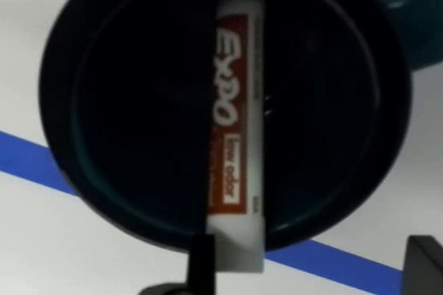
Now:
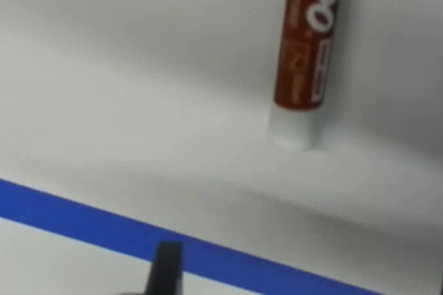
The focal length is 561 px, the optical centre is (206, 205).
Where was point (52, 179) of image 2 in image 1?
out of view
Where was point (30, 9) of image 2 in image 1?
out of view
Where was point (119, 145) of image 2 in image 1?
out of view
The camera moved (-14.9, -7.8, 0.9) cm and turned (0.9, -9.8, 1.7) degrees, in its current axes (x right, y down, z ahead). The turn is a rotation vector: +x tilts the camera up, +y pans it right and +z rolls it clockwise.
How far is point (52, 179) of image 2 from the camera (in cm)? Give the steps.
In image 1: out of view, so can't triangulate
Estimated depth ≈ 23.9 cm
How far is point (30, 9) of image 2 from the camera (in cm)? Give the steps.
In image 1: out of view, so can't triangulate
Estimated depth ≈ 19.2 cm
